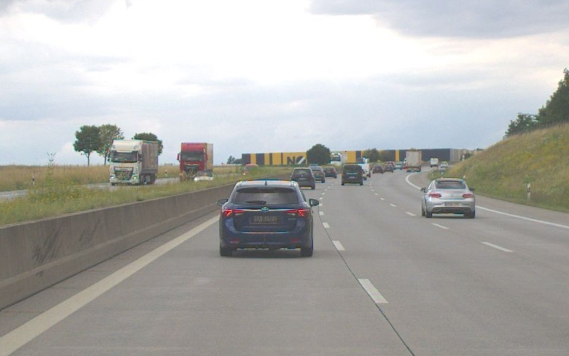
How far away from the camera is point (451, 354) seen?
59.1 ft

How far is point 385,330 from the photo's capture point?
20640 mm

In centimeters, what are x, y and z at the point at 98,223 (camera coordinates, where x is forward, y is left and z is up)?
(3392, 306, -75)

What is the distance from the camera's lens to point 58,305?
23.7 meters

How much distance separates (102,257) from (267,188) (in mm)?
4404

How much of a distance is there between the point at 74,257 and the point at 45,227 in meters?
2.85

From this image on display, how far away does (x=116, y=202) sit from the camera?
39791 millimetres

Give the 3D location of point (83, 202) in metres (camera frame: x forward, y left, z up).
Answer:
(34.79, 3.39, -0.42)

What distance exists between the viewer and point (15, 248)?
2411 centimetres

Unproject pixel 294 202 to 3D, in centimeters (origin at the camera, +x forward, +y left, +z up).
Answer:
(3724, -18, -43)

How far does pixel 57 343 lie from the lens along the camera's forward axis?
1880cm

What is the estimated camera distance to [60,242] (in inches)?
1130

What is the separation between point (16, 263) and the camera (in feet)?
78.9

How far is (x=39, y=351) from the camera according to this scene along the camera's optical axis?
59.2ft
